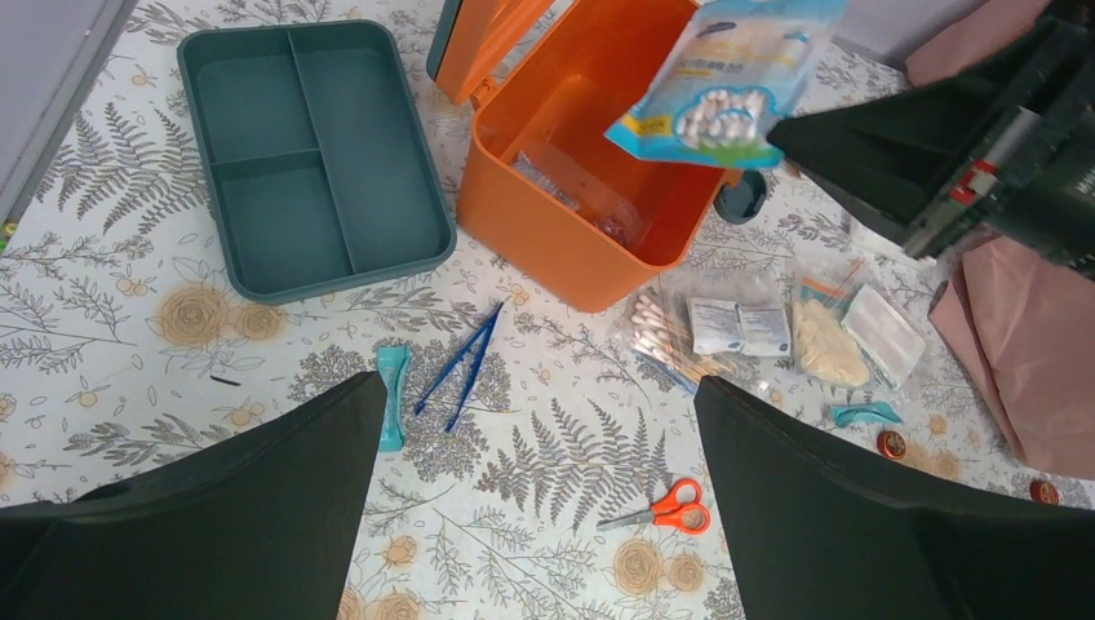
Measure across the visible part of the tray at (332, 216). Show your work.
Real size ≈ 15.7 cm
Opposite edges: (206, 175), (419, 127)
Size in the image = √((419 − 206)² + (175 − 127)²) = 218 px
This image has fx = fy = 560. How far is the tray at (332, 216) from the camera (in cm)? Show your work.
Distance = focal length × real size ÷ size in the image = 560 × 15.7 ÷ 218 = 40.3 cm
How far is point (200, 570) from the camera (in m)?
0.071
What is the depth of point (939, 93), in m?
0.254
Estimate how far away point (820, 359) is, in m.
0.496
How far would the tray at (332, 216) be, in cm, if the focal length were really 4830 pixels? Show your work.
Distance = focal length × real size ÷ size in the image = 4830 × 15.7 ÷ 218 = 347.8 cm
